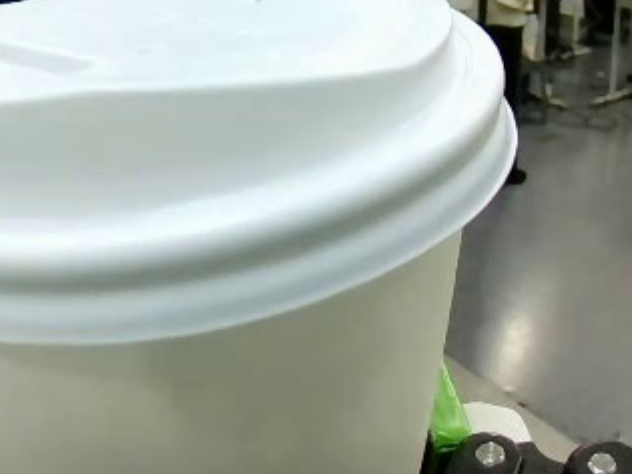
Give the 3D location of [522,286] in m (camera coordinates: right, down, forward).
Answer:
(0.815, 0.200, 2.804)

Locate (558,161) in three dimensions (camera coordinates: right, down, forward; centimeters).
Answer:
(137.0, -39.6, 394.7)

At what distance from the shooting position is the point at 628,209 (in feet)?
11.017

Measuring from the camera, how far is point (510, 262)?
9.724ft

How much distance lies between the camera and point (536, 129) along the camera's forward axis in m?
4.411

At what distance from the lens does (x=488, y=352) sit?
2429mm

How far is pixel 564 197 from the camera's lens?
3.511 m

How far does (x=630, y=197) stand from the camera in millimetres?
3497

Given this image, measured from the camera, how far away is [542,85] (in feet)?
15.542

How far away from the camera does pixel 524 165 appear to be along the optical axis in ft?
12.742

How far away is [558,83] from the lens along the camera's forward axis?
5220 mm
